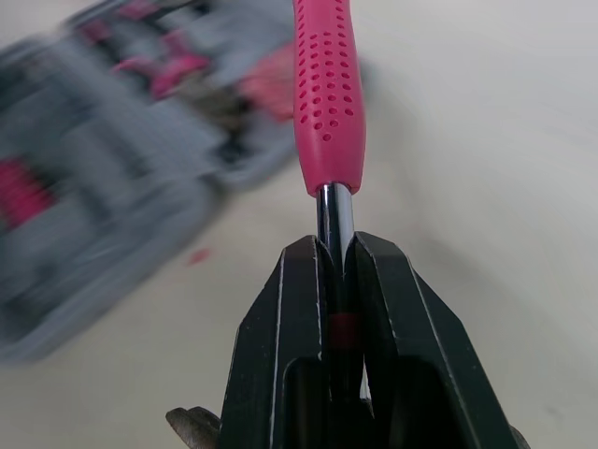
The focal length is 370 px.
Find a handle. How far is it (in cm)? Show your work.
Position in the image: (329, 94)
Edges: (294, 99), (360, 94)
Apparent span = sqrt((360 - 294)^2 + (99 - 94)^2) = 66 px
Actual span ≈ 2.0 cm
Distance = focal length * actual span / apparent span = 370 * 2.0 / 66 = 11.2 cm
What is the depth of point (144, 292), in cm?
17.9
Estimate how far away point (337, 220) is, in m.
0.094
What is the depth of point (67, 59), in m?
0.250
